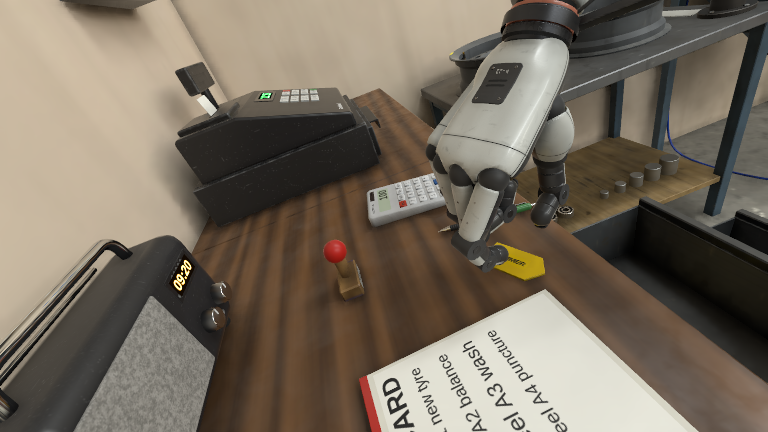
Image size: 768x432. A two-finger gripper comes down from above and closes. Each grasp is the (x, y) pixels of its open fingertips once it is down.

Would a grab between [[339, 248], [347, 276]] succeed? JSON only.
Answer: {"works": true}

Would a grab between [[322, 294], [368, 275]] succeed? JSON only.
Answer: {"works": false, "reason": "misses"}

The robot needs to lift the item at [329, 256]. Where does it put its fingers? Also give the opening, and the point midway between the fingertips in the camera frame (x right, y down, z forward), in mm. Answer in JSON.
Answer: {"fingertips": [[322, 268], [358, 254]], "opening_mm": 49, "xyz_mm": [-56, 58, 424]}

